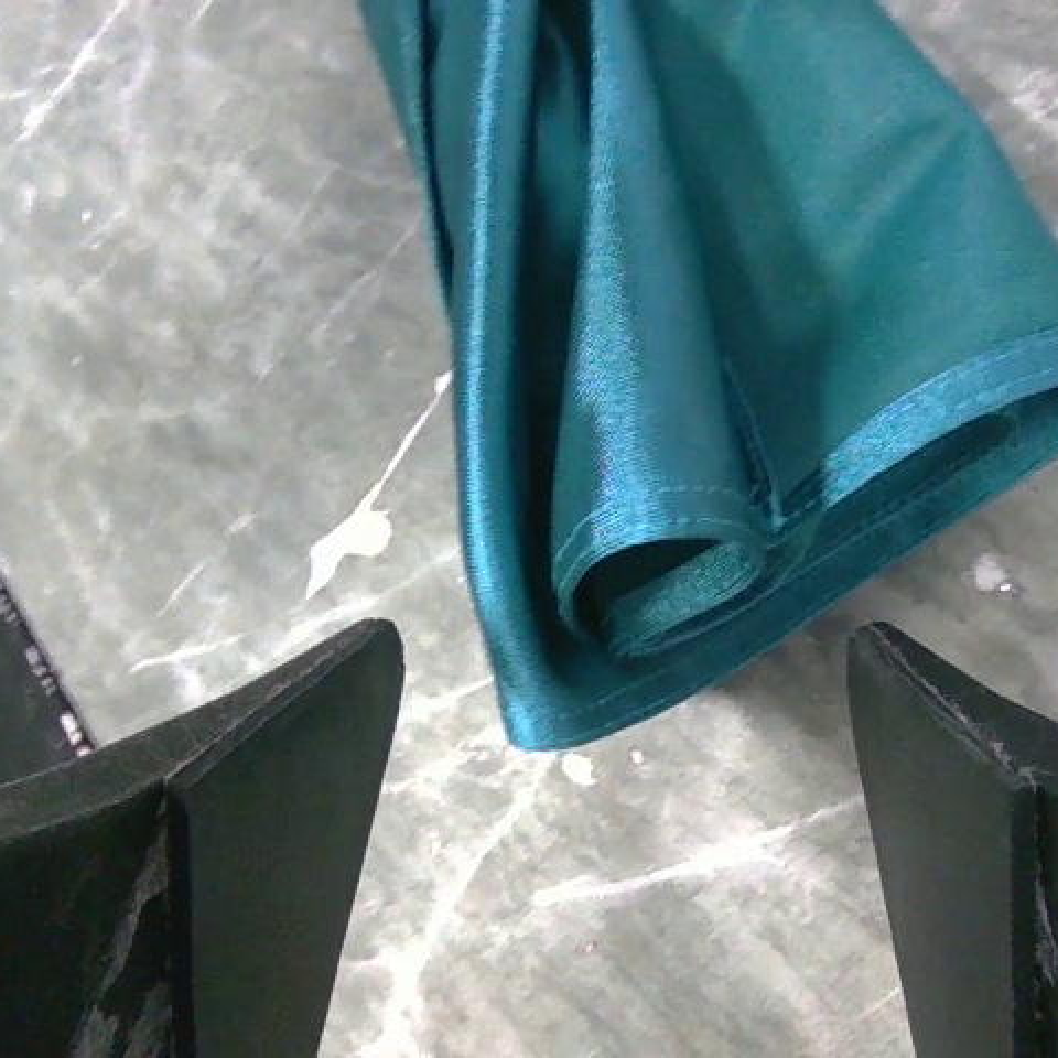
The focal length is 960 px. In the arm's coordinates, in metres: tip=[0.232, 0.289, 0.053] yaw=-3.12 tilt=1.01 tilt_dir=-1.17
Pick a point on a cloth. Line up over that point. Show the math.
Cloth: pixel (790, 347)
Spot straight below the gripper: (659, 639)
Offset right in the picture ≈ 0.019 m
Offset up in the picture ≈ 0.049 m
Picture right, in the arm's axes = (cos(yaw), sin(yaw)) = (cos(-3.12), sin(-3.12)) = (-1.000, -0.022)
Picture up, in the arm's axes = (-sin(yaw), cos(yaw)) = (0.022, -1.000)
Move = offset right × picture right + offset up × picture up = 0.019 × (-1.000, -0.022) + 0.049 × (0.022, -1.000) = (-0.018, -0.049) m
New position = tip + move = (0.232, 0.289) + (-0.018, -0.049) = (0.214, 0.240) m
Length of the move = √((-0.018)² + (-0.049)²) = 0.052 m
Lined up before the move (within 0.02 m)? 0.052 ≥ 0.02, so no
